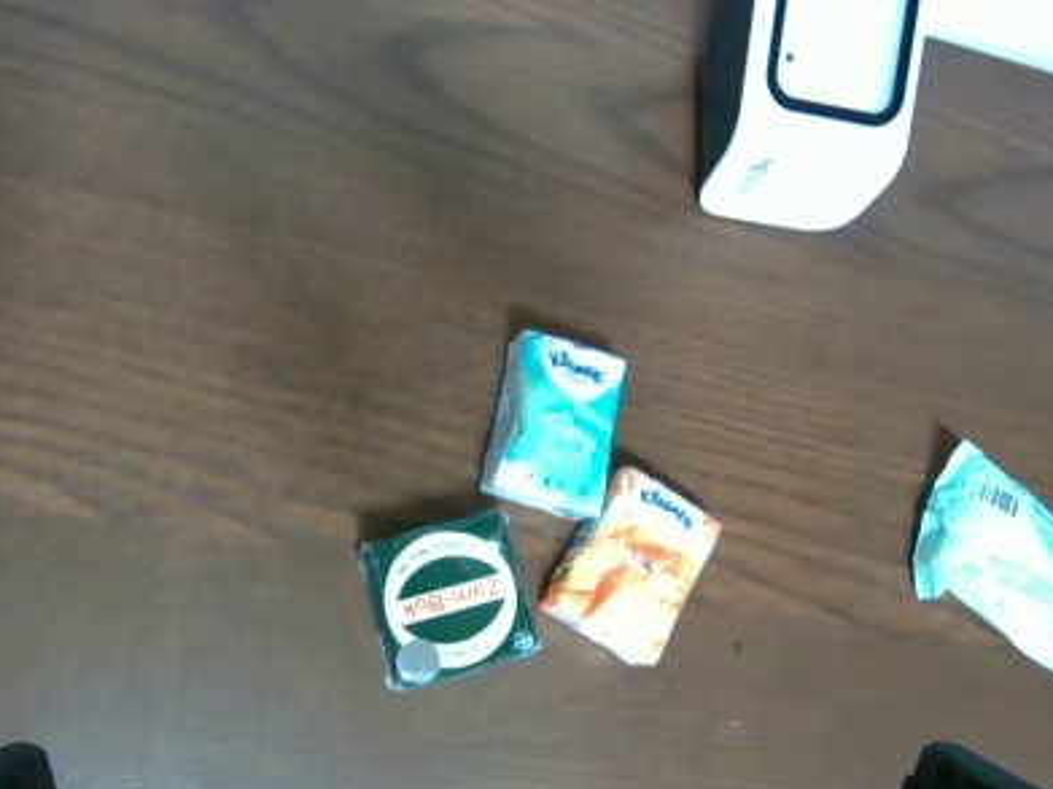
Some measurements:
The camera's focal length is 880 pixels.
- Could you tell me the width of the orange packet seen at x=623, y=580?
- Around 0.053 m.
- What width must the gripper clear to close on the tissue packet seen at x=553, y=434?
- Around 0.052 m.
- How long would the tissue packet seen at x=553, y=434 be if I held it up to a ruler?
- Around 0.076 m.
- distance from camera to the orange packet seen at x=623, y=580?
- Around 0.373 m.
